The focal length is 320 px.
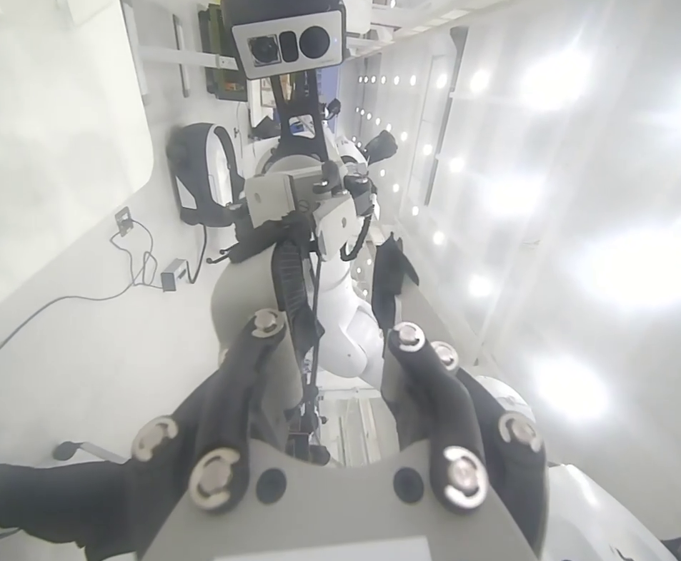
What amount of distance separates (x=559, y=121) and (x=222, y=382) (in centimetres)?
614.4

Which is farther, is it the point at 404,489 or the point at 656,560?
the point at 656,560

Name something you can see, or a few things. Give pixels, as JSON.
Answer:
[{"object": "thin black zip tie", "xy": [316, 351]}]

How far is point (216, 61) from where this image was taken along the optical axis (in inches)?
65.69

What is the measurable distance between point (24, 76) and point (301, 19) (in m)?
0.248

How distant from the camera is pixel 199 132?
1.991 metres

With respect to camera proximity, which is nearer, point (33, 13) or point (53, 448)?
point (33, 13)

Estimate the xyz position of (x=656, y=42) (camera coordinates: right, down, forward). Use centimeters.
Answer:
(390.3, -294.8, 362.5)

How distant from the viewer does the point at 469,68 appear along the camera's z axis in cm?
589.4

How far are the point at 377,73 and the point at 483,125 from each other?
3009 millimetres

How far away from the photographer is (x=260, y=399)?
0.079 metres

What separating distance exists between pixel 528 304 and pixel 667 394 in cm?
197.6

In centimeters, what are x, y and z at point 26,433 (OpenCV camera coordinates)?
(-102.9, 49.5, 111.4)

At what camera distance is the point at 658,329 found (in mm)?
3829

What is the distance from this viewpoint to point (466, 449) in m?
0.069

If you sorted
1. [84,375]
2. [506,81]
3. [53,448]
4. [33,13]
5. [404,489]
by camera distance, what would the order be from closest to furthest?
[404,489]
[33,13]
[53,448]
[84,375]
[506,81]

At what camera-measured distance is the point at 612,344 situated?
4.316m

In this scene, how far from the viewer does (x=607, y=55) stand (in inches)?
158.85
